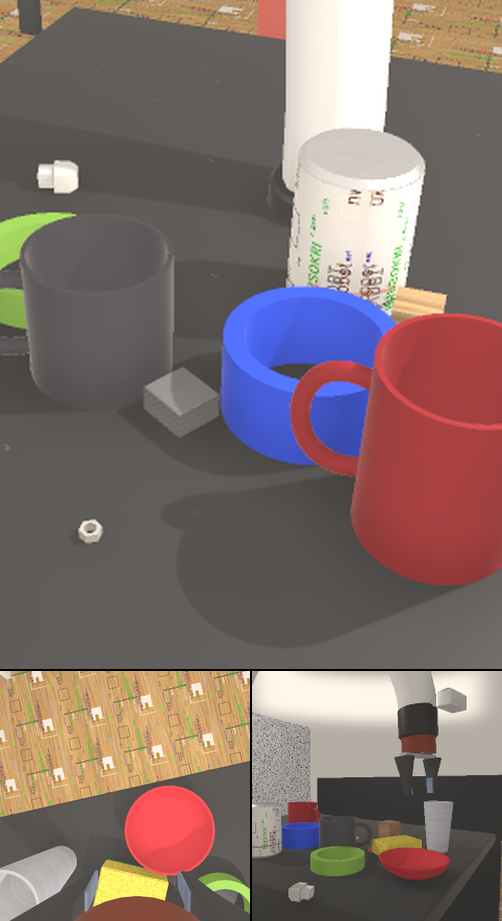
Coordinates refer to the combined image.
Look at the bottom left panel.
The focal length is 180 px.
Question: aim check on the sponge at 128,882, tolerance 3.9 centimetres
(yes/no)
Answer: No

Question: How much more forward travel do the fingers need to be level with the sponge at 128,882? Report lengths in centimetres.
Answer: 10 centimetres

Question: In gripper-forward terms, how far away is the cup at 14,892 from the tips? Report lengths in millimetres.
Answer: 72 millimetres

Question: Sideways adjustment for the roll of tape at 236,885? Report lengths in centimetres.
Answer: 13 centimetres to the right

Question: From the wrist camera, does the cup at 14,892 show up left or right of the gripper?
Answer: Left

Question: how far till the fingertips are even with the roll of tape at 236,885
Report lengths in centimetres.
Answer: 11 centimetres

